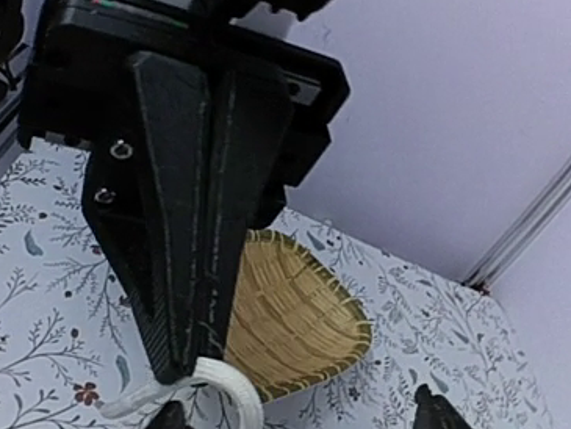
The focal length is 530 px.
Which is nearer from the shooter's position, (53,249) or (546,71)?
(53,249)

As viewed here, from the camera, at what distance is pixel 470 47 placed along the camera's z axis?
0.636 m

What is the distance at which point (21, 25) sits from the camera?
39.1 cm

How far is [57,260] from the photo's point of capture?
412 millimetres

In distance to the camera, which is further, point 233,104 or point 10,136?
point 10,136

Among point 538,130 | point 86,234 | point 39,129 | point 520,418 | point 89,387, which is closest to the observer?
point 39,129

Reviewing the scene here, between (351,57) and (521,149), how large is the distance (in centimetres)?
29.7

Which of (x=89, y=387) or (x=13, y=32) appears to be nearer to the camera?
(x=89, y=387)

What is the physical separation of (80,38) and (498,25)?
0.623 meters

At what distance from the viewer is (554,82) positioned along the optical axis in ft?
2.181

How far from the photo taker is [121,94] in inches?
5.36

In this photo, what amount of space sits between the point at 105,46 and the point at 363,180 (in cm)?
64.1

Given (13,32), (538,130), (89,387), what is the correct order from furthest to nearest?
(538,130) → (13,32) → (89,387)

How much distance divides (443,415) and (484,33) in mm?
642

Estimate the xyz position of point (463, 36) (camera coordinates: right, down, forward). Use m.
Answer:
(0.228, -0.223, 0.627)

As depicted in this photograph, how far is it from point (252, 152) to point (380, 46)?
549 millimetres

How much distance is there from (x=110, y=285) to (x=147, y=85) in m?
0.333

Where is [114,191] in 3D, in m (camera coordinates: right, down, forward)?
(-0.051, -0.006, 0.154)

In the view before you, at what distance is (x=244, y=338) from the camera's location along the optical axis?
44.8 cm

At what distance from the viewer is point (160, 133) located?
12.6cm

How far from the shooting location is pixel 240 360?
16.32 inches

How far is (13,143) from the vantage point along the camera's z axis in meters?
0.480

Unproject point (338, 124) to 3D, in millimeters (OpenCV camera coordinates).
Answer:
(70, -119, 696)
